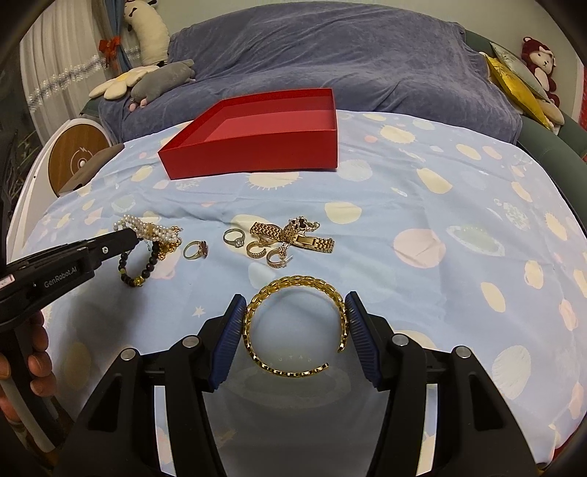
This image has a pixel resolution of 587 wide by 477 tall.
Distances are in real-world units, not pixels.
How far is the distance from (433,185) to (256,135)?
21.3 cm

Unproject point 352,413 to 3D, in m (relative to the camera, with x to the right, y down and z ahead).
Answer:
(0.035, 0.104, 0.101)

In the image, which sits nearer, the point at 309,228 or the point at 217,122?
the point at 309,228

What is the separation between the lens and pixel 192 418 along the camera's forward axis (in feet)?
0.131

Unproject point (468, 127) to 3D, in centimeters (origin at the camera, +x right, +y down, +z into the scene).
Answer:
(73.0, -46.1, 64.7)

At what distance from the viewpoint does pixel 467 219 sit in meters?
0.190

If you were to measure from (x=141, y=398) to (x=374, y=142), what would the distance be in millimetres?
361

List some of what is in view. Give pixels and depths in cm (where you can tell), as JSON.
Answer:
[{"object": "blue cloth", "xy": [422, 228], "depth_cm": 18.8}, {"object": "pearl bracelet", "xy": [147, 228]}, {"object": "dark bead bracelet", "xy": [141, 270]}, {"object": "red box", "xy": [253, 161], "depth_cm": 26.1}, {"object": "gold cuff bracelet", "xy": [295, 327]}]

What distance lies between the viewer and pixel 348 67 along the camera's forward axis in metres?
0.814

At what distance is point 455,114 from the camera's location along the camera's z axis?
641mm

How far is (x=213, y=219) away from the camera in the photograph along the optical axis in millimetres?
220

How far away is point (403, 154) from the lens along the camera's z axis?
0.899 ft

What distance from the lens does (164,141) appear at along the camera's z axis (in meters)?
0.409

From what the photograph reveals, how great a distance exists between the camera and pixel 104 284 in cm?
17.6

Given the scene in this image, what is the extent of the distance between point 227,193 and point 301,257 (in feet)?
0.412

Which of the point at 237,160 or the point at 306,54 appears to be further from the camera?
the point at 306,54

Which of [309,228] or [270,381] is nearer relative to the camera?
[270,381]

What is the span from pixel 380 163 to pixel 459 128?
0.305 metres
